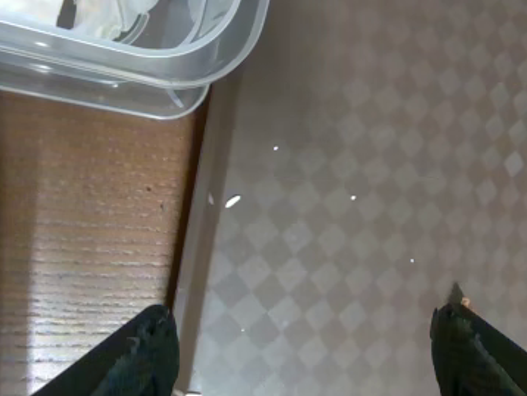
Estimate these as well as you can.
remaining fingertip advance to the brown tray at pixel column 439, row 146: 6.1 inches
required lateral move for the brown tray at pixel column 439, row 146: right
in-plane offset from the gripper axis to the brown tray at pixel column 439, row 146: right 2.8 inches; down 1.2 inches
